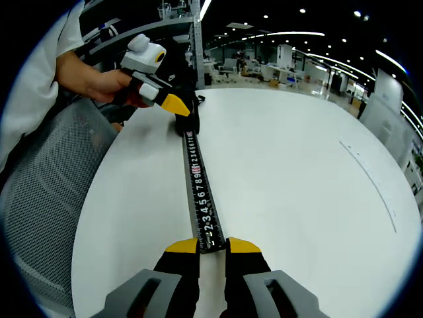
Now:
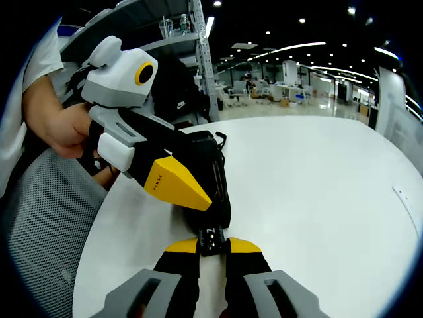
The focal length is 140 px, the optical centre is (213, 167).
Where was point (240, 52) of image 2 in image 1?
[235, 31]
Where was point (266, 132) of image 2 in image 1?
[236, 97]
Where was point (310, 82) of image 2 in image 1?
[304, 67]
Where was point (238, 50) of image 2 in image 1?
[234, 29]
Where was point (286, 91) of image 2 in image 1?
[277, 73]
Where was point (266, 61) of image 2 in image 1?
[261, 42]
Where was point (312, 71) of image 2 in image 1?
[307, 58]
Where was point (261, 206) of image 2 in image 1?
[219, 129]
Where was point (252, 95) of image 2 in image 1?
[242, 72]
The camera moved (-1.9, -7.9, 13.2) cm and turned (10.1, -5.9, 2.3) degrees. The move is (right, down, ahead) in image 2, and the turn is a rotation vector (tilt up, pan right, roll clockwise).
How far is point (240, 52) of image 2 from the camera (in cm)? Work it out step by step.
In image 1: (235, 31)
Lens distortion: too large to triangulate
Depth by eye ≈ 425.3 cm
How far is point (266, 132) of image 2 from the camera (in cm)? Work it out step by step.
In image 1: (236, 97)
Lens distortion: too large to triangulate
Depth by eye ≈ 35.2 cm
